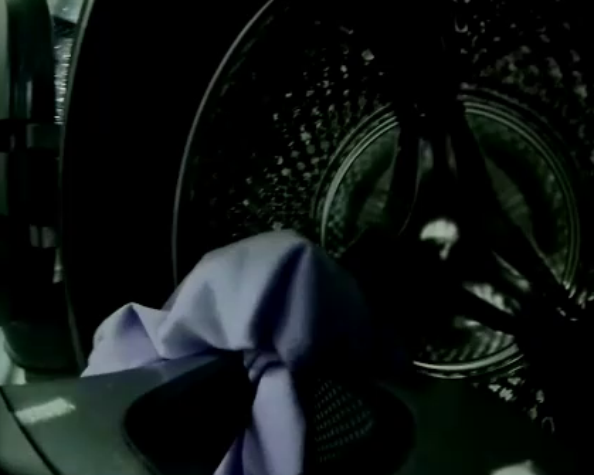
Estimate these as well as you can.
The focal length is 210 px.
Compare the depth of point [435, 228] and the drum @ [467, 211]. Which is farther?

point [435, 228]

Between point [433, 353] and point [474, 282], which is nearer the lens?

point [474, 282]

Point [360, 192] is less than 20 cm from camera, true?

No.

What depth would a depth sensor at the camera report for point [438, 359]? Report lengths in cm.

34.1

